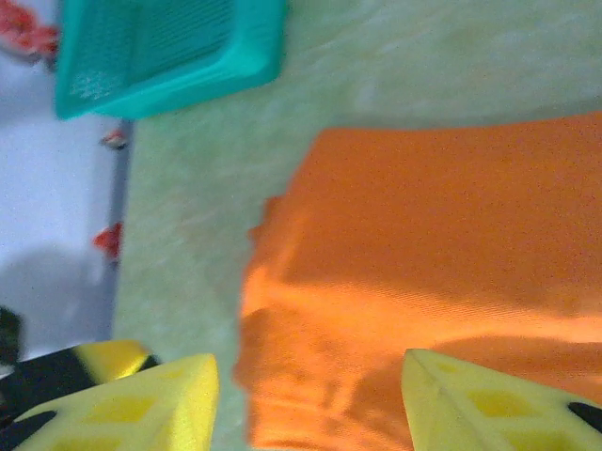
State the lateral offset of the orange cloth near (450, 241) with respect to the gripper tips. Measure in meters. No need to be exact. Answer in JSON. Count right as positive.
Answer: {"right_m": 0.10}
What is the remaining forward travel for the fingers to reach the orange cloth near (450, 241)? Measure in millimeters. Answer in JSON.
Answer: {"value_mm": 154}
